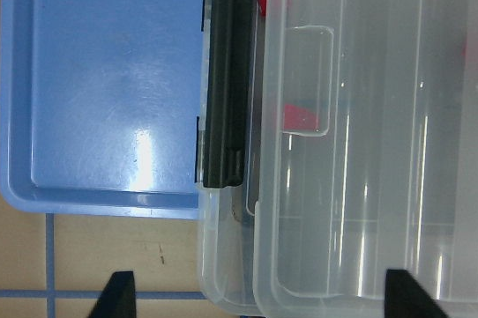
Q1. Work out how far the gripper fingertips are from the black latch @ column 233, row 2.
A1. roughly 22.0cm

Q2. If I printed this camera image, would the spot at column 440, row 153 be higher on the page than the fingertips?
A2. yes

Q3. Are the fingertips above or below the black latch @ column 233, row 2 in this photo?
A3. below

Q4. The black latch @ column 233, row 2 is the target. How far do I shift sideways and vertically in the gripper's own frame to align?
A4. left by 1.0cm, then up by 13.8cm

